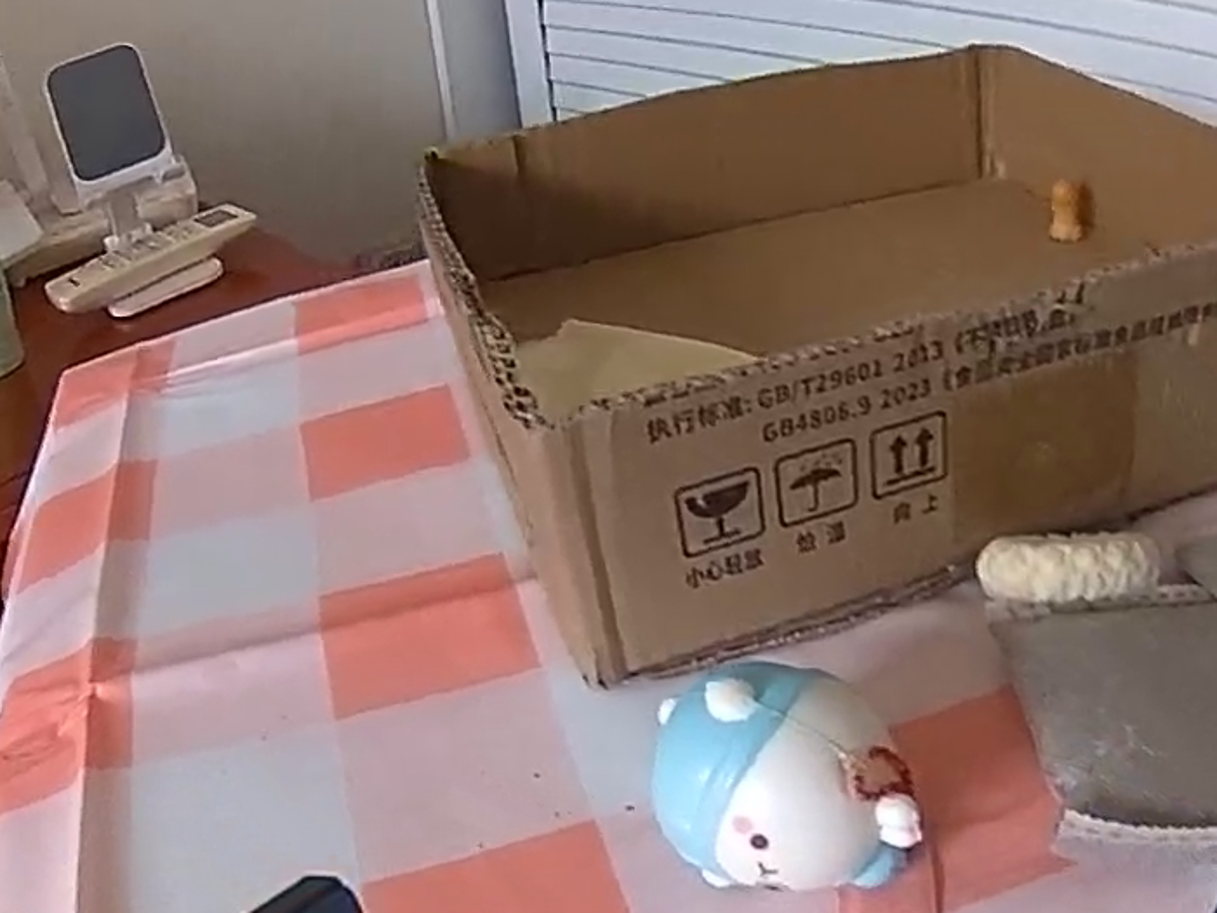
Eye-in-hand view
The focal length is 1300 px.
- In the real world, how wide is the blue-white round toy? Give it in cm.
- around 4.8cm
- Depth of the blue-white round toy from the viewer? Give it in cm.
- around 23.3cm
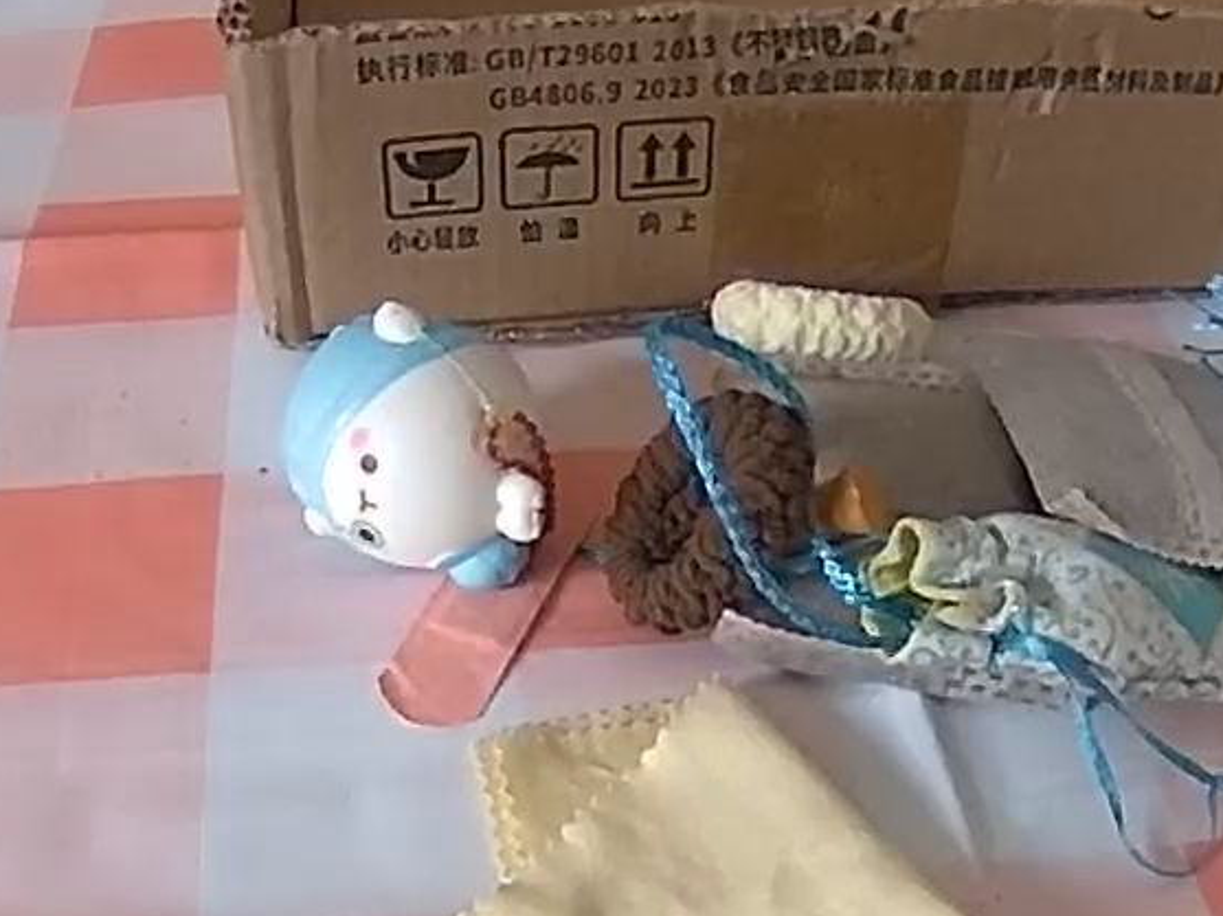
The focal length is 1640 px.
- In the real world, how wide is the blue-white plush toy? Give it in cm.
- around 4.8cm
- Depth of the blue-white plush toy from the viewer? Give it in cm.
- around 27.4cm
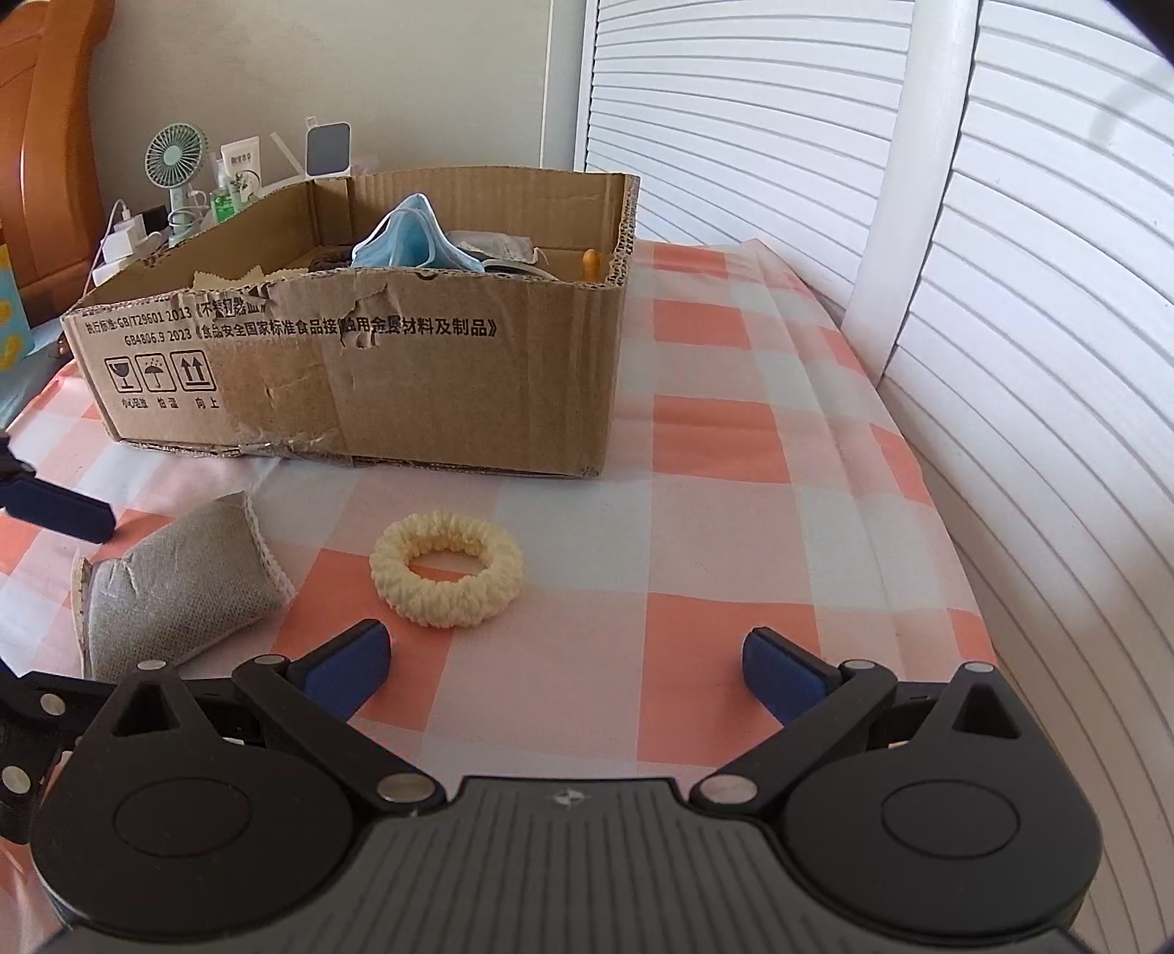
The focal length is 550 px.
- In the real world, how wide is the cream scrunchie? Give it in cm.
- around 4.6cm
- Depth of the small fan from the viewer? Give it in cm.
- around 49.6cm
